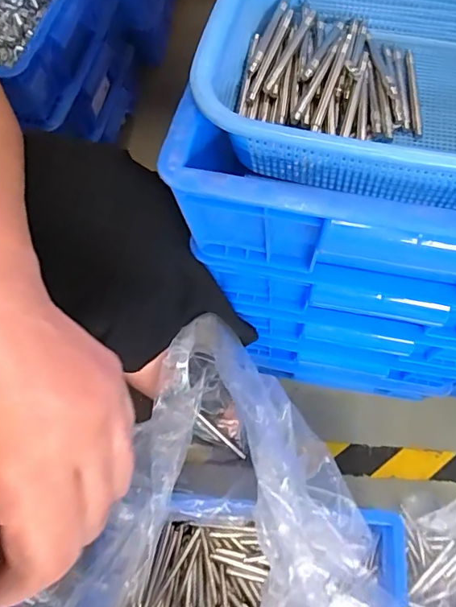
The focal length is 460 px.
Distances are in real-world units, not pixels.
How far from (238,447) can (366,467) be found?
0.19 m

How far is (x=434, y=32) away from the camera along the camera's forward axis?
1.082ft

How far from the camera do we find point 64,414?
189 mm

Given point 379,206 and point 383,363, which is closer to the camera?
point 379,206

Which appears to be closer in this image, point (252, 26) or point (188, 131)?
point (188, 131)

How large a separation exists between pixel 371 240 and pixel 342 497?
0.36 meters

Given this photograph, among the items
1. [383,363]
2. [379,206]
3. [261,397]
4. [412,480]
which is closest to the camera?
[379,206]

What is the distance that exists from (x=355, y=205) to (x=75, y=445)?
17.0 cm

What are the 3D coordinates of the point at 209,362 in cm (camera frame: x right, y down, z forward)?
(-1.7, 6.6, 60.2)

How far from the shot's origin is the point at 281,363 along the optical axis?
0.62 meters

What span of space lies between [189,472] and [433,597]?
0.34m

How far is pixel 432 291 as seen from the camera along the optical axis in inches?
12.85

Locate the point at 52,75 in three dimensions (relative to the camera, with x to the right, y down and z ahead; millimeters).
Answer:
(-238, -318, 617)

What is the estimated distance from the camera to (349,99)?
313 millimetres

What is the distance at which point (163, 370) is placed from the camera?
57.4 centimetres

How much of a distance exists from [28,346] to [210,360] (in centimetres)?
41.0

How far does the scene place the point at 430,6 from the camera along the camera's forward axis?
12.32 inches

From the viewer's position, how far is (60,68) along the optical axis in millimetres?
620

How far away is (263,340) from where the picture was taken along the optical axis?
531 millimetres

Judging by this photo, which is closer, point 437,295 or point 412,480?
point 437,295

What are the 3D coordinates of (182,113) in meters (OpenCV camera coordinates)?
(-0.026, -0.114, 0.259)

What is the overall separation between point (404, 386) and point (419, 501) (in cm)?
16.2

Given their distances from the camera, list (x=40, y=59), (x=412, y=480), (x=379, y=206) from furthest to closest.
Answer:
1. (x=412, y=480)
2. (x=40, y=59)
3. (x=379, y=206)
